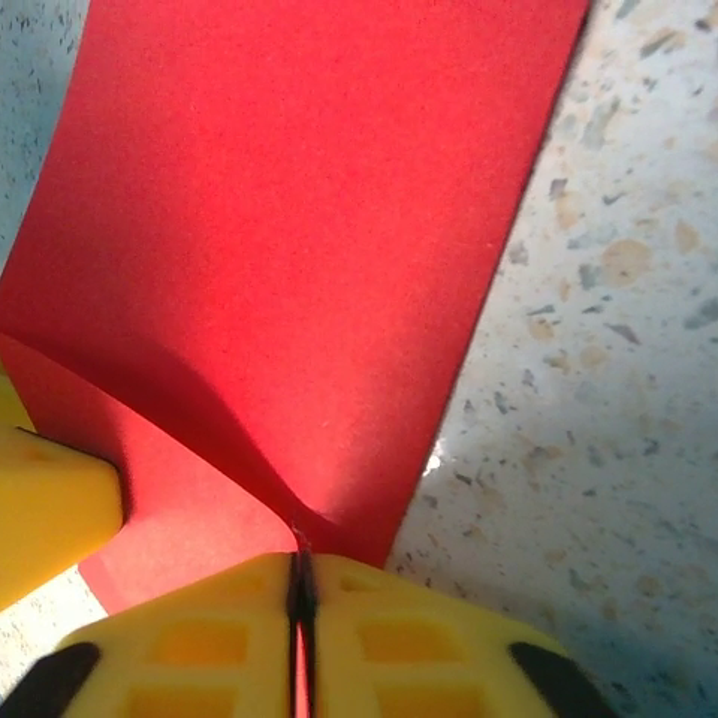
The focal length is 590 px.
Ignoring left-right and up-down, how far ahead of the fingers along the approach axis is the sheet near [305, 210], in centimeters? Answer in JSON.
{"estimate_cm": 2.3}

